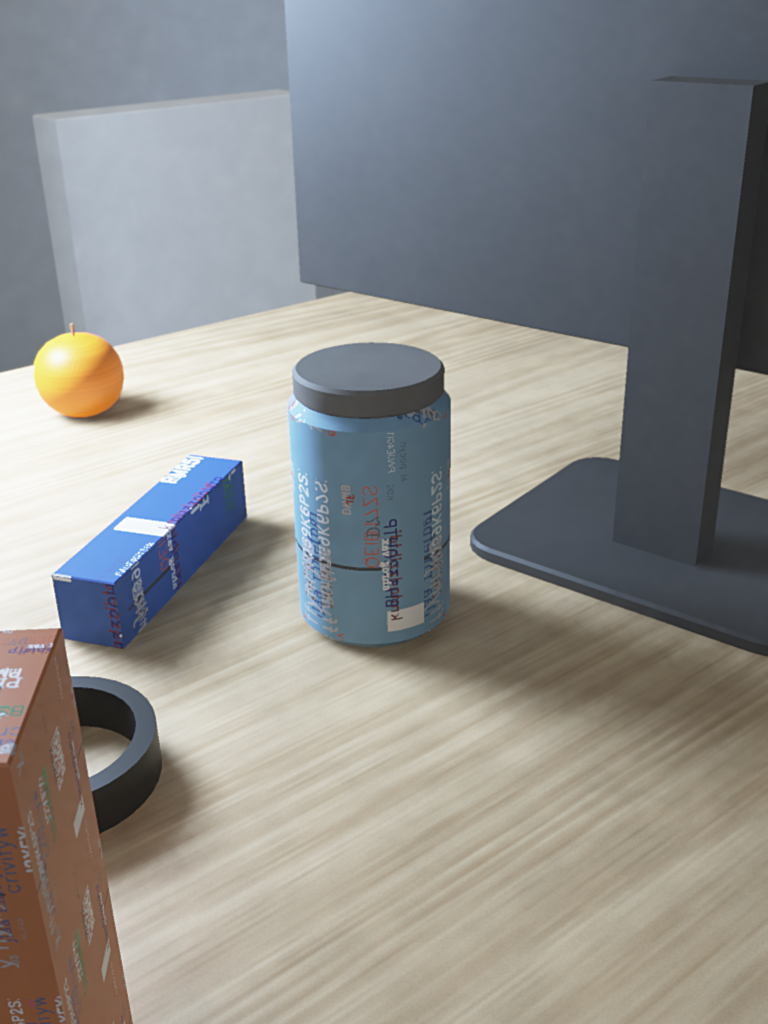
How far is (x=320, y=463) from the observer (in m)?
0.565

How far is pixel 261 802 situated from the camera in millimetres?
502

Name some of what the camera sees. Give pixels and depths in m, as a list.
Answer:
- box (149, 551): 0.630 m

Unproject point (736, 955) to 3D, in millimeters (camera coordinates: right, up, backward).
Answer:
(134, -168, -421)

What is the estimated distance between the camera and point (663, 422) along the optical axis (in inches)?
25.27

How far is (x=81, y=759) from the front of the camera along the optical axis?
334 millimetres

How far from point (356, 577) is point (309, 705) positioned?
7.1 cm

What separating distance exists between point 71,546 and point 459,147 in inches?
13.98

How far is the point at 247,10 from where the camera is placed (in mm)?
3445

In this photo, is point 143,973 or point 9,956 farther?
point 143,973

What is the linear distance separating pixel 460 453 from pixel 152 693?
35.0 centimetres

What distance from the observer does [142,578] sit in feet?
2.052

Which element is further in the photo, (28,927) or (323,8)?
(323,8)

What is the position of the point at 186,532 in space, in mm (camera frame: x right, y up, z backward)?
(-119, -12, -671)

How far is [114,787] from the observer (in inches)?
19.04

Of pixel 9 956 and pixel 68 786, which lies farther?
pixel 68 786

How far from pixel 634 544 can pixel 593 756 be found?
0.637 feet

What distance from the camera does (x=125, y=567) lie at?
611mm
